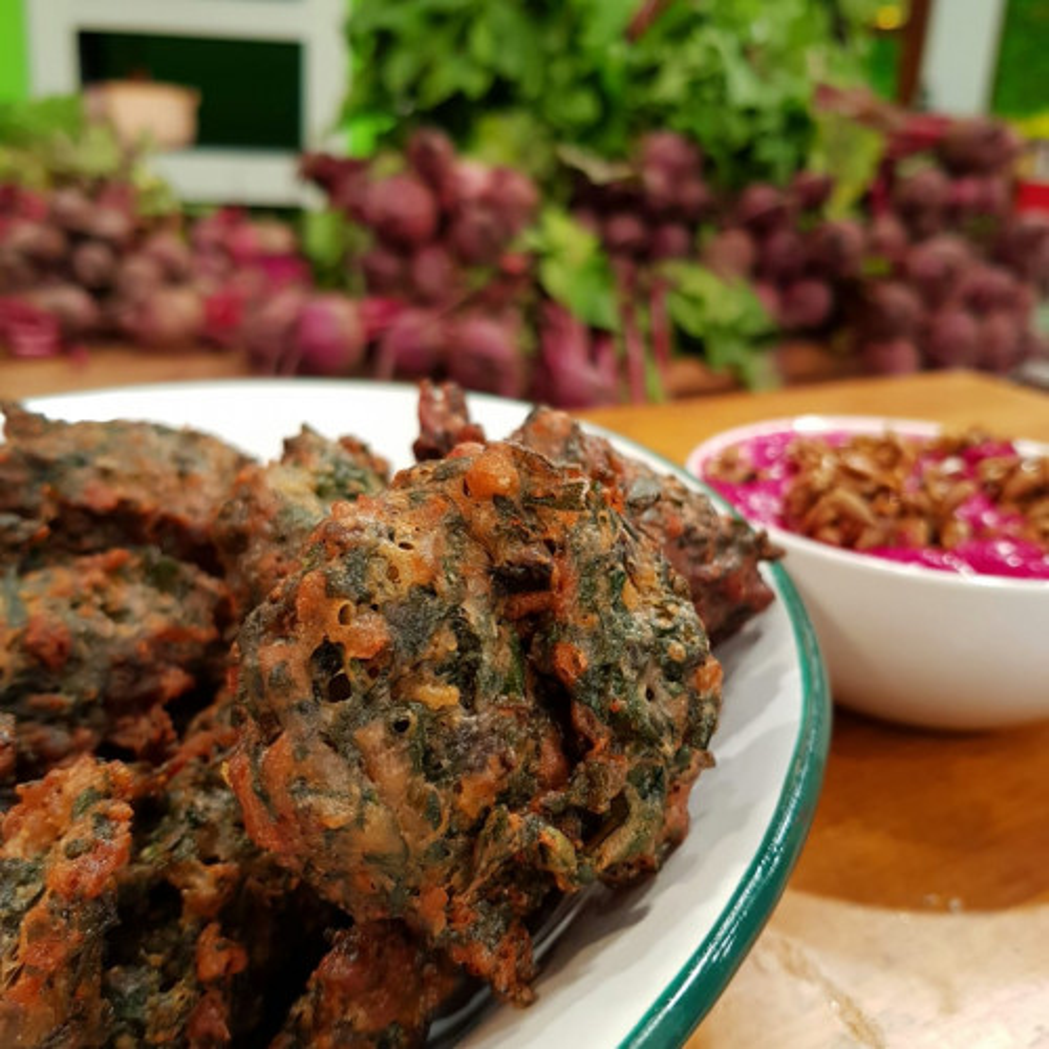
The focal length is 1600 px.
which is deeper point (756, 491) or the fried fritter seen at (473, 703)
Point (756, 491).
Let me check the distance from the fried fritter seen at (473, 703) to point (785, 829). (Unit: inches) No need to be exact. Say it as you would aloud.
Two inches.
Which one is less deep in the scene, point (827, 611) or point (785, 829)?
Point (785, 829).
From the camera, how far is point (284, 523), in inches? No need to be exact. Say it as you would aloud.
Ten inches.
Calculate the distance from point (827, 611) to point (284, 523). (Unit: inches) No need to be exact. Say it as you would aloud.
Four inches.
